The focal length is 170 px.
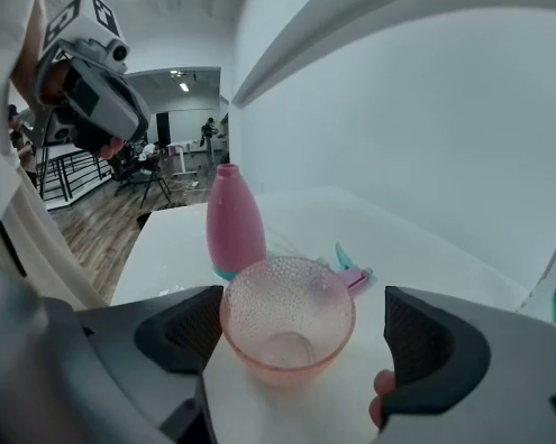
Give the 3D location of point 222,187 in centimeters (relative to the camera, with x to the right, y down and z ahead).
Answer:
(-6.7, -4.0, 20.0)

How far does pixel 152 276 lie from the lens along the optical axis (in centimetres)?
24.8

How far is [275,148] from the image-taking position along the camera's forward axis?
1339mm

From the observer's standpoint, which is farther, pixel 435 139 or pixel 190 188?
pixel 190 188

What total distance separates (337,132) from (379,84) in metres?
0.26

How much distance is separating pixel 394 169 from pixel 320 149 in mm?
416

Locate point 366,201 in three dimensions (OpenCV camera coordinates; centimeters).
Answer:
(30.2, -6.8, 53.1)

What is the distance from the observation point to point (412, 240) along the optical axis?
1.053ft

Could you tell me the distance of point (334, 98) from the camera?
0.58 m

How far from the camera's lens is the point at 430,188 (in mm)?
326

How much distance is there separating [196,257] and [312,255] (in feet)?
0.67

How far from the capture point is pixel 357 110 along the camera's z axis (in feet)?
1.61

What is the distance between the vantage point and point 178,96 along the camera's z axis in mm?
3787

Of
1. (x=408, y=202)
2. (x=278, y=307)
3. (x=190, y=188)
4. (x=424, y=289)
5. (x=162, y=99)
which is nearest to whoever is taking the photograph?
(x=278, y=307)

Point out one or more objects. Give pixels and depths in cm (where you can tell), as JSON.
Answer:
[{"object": "see-through pink cup", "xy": [286, 318]}, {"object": "pink bottle", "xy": [236, 222], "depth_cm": 20.9}]

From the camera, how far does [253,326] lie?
9.5 centimetres

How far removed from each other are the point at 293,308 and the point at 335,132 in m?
0.72

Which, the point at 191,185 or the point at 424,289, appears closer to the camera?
the point at 424,289
